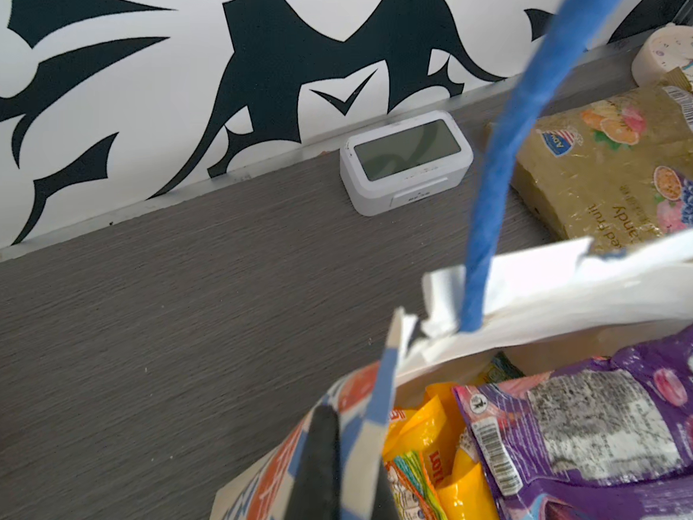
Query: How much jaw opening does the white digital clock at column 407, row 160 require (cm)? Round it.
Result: 8 cm
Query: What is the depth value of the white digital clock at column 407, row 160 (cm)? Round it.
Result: 42 cm
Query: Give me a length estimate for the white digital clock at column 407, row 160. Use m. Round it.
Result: 0.14 m
